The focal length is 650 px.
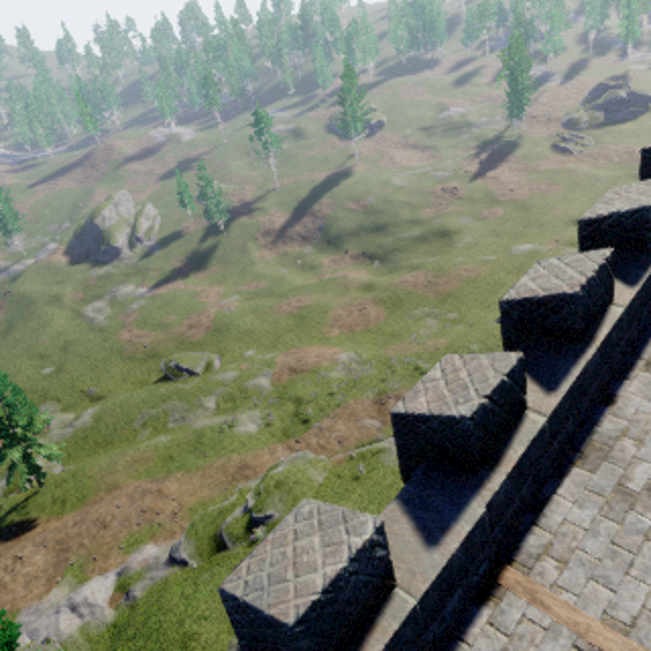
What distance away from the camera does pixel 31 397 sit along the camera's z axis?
199ft

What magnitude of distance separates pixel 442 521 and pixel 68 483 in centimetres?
4078

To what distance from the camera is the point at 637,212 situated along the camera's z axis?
11.0 metres

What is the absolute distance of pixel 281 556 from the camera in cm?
700

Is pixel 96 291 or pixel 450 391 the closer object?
pixel 450 391

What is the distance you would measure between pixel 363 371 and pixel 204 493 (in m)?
15.3

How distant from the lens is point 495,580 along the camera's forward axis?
8.29 m

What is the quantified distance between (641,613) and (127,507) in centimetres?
3585

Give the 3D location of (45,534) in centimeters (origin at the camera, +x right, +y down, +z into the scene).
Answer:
(-1599, 1153, 3870)

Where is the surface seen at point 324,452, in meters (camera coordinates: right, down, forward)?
(-0.17, 7.56, 42.17)

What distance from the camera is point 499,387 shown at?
8.12 metres

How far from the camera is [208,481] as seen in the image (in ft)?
134

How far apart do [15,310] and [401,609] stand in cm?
7719

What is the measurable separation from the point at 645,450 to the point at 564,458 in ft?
3.49

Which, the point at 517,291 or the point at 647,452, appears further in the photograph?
the point at 517,291

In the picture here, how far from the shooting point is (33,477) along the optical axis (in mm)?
45222

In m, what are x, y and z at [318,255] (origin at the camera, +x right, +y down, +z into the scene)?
(-1.00, -8.96, 79.35)

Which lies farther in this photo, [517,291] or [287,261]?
[287,261]

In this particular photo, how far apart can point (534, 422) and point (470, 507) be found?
1559 mm

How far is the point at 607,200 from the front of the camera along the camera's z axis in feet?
39.2

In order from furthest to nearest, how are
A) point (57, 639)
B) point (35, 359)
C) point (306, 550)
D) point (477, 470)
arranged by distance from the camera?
point (35, 359)
point (57, 639)
point (477, 470)
point (306, 550)

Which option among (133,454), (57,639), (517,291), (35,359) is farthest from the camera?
(35,359)

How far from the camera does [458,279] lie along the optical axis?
2457 inches
